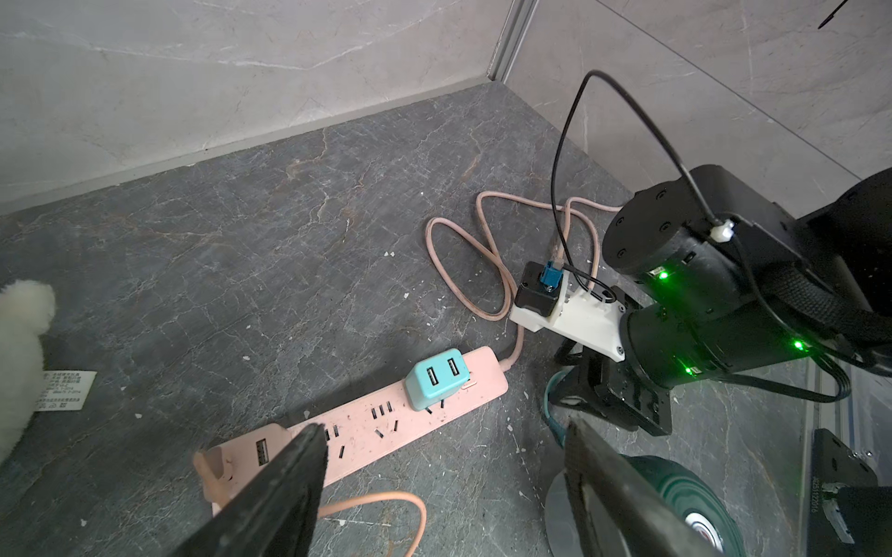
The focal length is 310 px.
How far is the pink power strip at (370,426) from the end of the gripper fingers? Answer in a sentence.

The gap between the jaw tips and the pink power strip at (370,426) is about 0.169 meters.

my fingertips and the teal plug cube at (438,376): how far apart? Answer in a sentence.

From the fingertips, the distance to the teal plug cube at (438,376) comes to 0.136 meters.

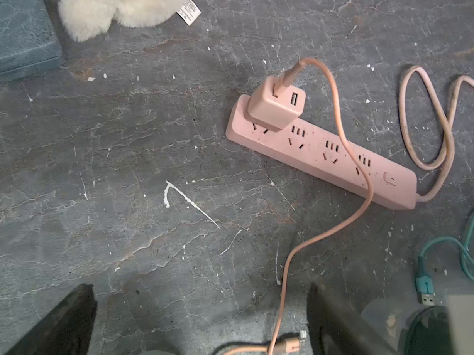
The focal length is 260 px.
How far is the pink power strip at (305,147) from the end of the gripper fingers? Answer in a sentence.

The gap between the jaw tips and the pink power strip at (305,147) is about 0.220 meters.

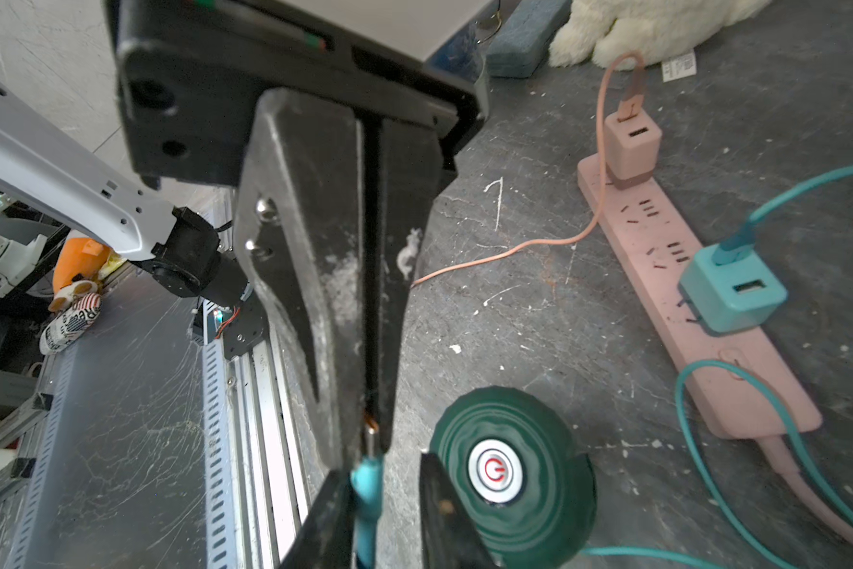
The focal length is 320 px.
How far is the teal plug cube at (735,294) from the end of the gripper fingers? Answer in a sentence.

The gap between the jaw tips and the teal plug cube at (735,294) is about 0.215 meters.

